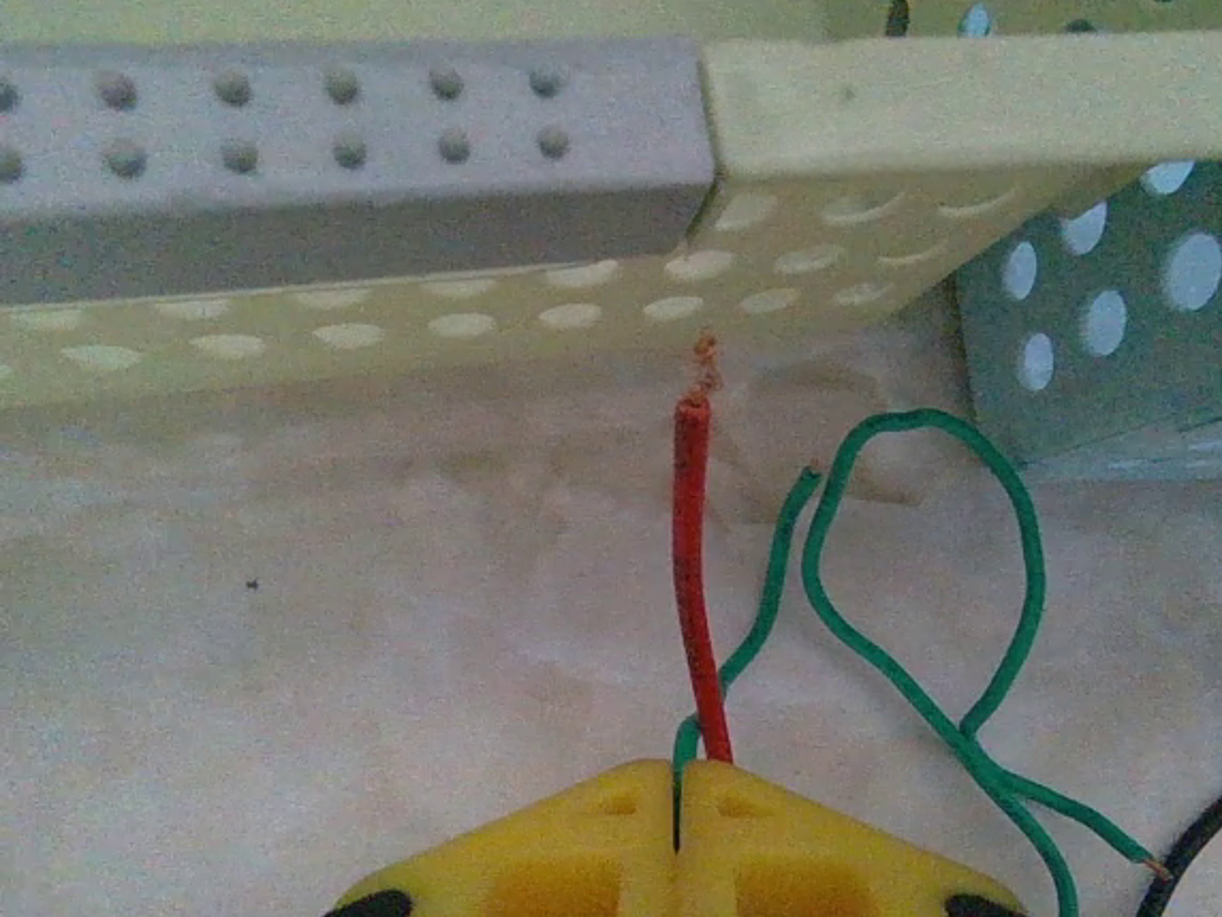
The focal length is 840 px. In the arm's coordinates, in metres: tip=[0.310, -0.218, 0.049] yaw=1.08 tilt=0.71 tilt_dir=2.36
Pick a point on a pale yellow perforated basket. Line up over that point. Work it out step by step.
Pale yellow perforated basket: pixel (881, 159)
Where the gripper would land: (618, 772)
Gap right in the picture ≈ 0.003 m
Gap up in the picture ≈ 0.050 m
Picture right, in the arm's axes = (cos(yaw), sin(yaw)) = (cos(1.08), sin(1.08)) = (0.471, 0.882)
Picture up, in the arm's axes = (-sin(yaw), cos(yaw)) = (-0.882, 0.471)
Move = gap right × picture right + gap up × picture up = 0.003 × (0.471, 0.882) + 0.050 × (-0.882, 0.471) = (-0.043, 0.026) m
Target = tip + move = (0.310, -0.218) + (-0.043, 0.026) = (0.267, -0.192) m
Length of the move = √((-0.043)² + 0.026²) = 0.050 m
Lined up to begin with (within 0.02 m)? 0.050 ≥ 0.02, so no
